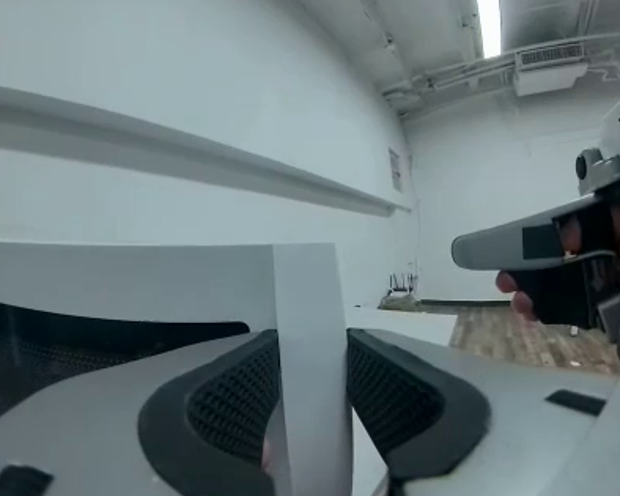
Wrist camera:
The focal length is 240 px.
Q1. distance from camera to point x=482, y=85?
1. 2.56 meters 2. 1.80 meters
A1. 1

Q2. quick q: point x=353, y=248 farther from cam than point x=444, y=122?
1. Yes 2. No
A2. 2

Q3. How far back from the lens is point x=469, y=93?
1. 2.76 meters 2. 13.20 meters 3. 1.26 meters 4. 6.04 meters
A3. 1

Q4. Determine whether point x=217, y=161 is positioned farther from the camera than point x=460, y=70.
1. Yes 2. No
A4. 2

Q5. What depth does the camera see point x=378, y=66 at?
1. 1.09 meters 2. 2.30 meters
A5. 2

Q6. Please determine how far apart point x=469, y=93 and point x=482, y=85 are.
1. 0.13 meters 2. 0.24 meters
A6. 2

